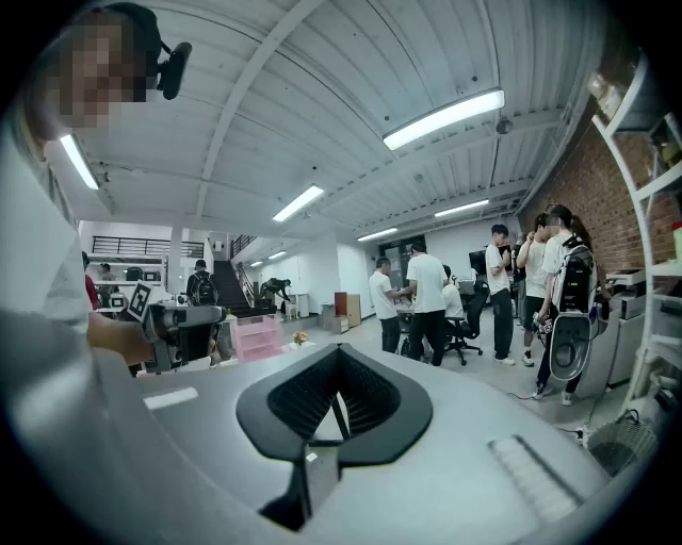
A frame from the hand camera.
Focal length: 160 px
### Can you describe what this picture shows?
It's a fisheye view of a busy, white-ceilinged workspace where several people stand around in the background, with a dark gripper in front and a person wearing a cap close by on the left.

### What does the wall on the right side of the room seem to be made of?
It seems to be made of reddish-brown bricks.

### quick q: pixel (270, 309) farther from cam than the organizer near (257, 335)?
yep

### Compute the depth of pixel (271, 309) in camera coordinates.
2.69 m

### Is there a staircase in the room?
Yes, there is a dark staircase with a railing toward the back left.

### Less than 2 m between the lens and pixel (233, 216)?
nope

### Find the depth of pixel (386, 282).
2.08 m

